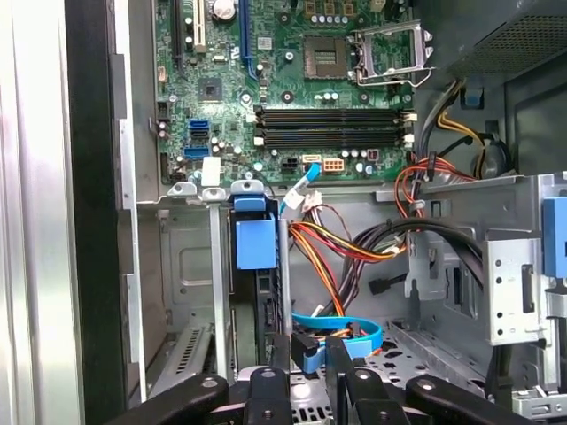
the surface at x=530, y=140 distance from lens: 34 centimeters
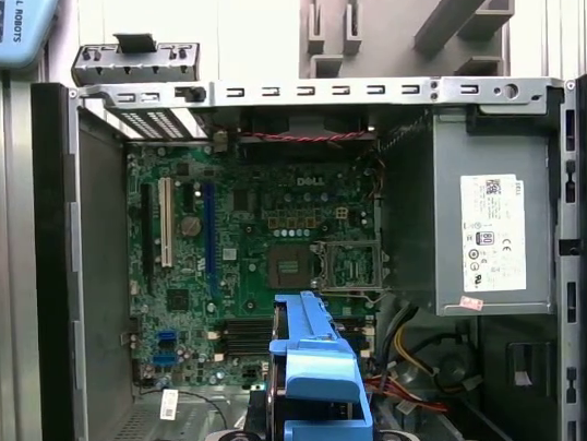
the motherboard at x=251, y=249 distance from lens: 43 centimeters
